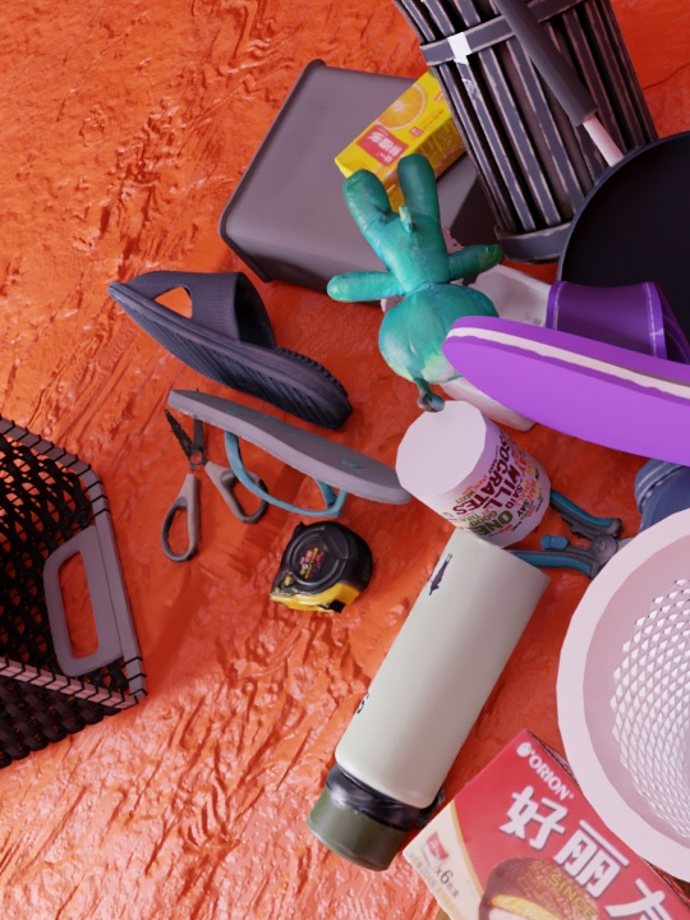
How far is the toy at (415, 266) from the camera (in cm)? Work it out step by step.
Edge pixels: (414, 154), (435, 411)
Actual size across the view ≈ 18.1 cm
Size in the image = √((435 − 414)² + (411 − 154)²) = 258 px
Focal length ≈ 1170 px
Depth = focal length × actual size ÷ size in the image = 1170 × 18.1 ÷ 258 = 82.1 cm
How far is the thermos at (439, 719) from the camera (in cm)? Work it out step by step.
Edge pixels: (500, 547), (346, 860)
Actual size across the view ≈ 23.9 cm
Size in the image = √((500 − 346)² + (860 − 547)²) = 349 px
Depth = focal length × actual size ÷ size in the image = 1170 × 23.9 ÷ 349 = 80.1 cm
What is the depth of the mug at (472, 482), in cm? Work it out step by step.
Edge pixels: (410, 425), (538, 526)
Actual size across the view ≈ 11.8 cm
Size in the image = √((538 − 410)² + (526 − 425)²) = 163 px
Depth = focal length × actual size ÷ size in the image = 1170 × 11.8 ÷ 163 = 84.7 cm
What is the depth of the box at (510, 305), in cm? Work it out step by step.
Edge pixels: (445, 231), (527, 430)
Actual size across the view ≈ 16.3 cm
Size in the image = √((527 − 445)² + (430 − 231)²) = 215 px
Depth = focal length × actual size ÷ size in the image = 1170 × 16.3 ÷ 215 = 88.7 cm
